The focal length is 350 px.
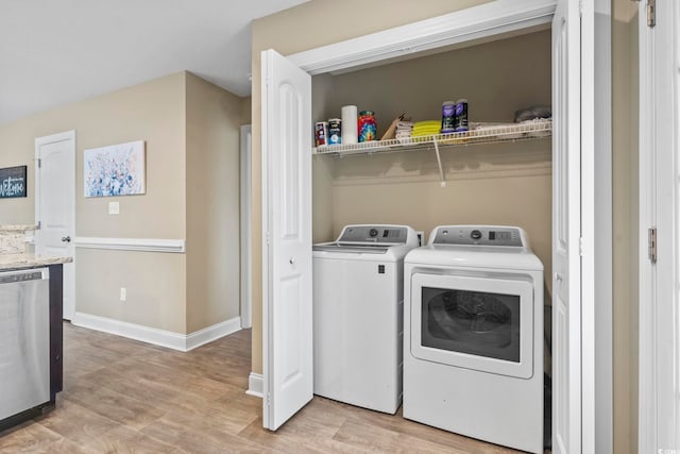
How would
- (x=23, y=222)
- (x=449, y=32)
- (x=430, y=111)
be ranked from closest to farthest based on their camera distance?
(x=449, y=32) → (x=430, y=111) → (x=23, y=222)

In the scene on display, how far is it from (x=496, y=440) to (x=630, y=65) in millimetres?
1770

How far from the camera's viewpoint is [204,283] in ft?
10.7

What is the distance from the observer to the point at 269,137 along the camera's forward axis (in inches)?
71.1

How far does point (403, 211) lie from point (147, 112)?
2.59 metres

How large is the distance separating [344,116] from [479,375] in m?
1.74

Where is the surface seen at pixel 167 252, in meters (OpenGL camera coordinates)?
(-1.56, -0.23, -3.15)

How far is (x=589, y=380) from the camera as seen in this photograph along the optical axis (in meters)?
1.18

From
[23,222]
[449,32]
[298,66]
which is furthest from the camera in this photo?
[23,222]

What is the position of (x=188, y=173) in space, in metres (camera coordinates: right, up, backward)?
(-1.34, 0.47, -3.09)

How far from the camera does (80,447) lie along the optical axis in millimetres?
1750

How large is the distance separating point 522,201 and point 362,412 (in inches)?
64.8

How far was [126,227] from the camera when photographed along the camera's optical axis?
3408mm

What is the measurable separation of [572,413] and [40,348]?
2638 mm

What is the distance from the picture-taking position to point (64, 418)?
201 cm

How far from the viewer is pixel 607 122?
1.38 meters

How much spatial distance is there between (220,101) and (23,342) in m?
2.50

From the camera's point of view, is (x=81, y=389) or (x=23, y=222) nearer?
(x=81, y=389)

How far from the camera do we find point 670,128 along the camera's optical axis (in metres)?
0.98

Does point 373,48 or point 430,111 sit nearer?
point 373,48

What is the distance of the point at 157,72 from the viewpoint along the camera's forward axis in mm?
3139

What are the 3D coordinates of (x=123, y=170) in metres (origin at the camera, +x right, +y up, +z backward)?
(-2.11, 0.55, -3.40)

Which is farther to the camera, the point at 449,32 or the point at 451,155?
the point at 451,155
